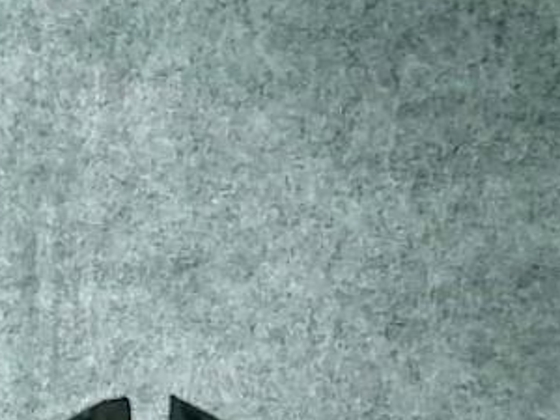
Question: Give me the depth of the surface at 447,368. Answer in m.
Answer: The range from the camera to the surface at 447,368 is 0.239 meters.

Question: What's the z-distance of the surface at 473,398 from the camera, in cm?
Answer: In camera coordinates, the surface at 473,398 has a depth of 24.1 centimeters.

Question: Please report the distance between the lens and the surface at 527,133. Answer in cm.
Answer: From the lens, the surface at 527,133 is about 23.0 centimeters away.

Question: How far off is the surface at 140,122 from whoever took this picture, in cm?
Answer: The surface at 140,122 appears at a camera distance of 22.0 centimeters.

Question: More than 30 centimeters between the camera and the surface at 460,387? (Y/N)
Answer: N

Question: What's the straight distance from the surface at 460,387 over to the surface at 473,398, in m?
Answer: The distance separating the surface at 460,387 and the surface at 473,398 is roughly 0.005 meters.

